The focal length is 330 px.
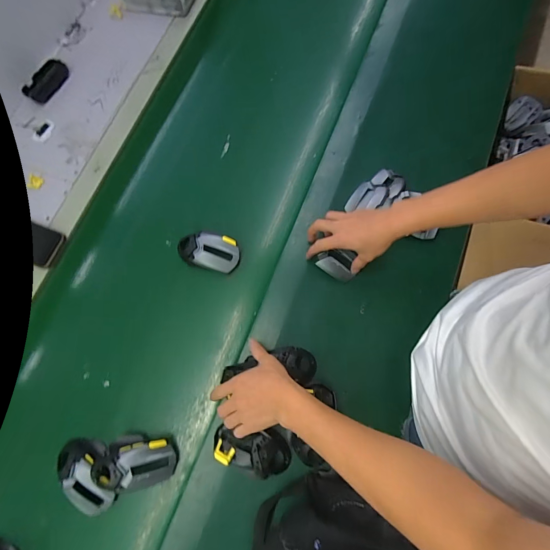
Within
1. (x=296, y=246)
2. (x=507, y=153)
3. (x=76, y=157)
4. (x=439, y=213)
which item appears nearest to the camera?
(x=439, y=213)

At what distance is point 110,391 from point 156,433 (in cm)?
11.0

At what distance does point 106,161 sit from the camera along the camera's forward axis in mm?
665

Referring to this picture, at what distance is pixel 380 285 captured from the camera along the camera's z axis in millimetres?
590

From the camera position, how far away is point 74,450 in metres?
0.52

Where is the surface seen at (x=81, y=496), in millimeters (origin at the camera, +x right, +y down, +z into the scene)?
(-286, 328, 490)

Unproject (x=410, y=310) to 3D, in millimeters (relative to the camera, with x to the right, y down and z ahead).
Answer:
(236, 63, 578)

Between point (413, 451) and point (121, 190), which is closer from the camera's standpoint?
point (413, 451)

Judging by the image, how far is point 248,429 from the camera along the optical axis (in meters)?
0.45

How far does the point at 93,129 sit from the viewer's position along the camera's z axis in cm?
69.8

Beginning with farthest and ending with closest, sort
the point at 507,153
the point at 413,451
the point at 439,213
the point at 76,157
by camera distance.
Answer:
1. the point at 507,153
2. the point at 76,157
3. the point at 439,213
4. the point at 413,451

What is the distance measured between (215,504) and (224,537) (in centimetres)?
4.7

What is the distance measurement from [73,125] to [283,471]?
0.78m

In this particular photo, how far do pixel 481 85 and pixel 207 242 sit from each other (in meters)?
0.77

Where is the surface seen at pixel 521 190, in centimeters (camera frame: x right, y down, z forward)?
(28.3, -9.7, 37.9)

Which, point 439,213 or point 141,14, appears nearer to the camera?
point 439,213

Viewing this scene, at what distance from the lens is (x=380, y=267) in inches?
23.27

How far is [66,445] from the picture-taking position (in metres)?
0.53

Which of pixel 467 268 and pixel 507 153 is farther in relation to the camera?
pixel 507 153

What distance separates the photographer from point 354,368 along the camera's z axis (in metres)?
0.57

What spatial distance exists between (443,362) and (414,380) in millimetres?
72

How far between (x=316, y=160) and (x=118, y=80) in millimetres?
478

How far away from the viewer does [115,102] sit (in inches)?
28.41
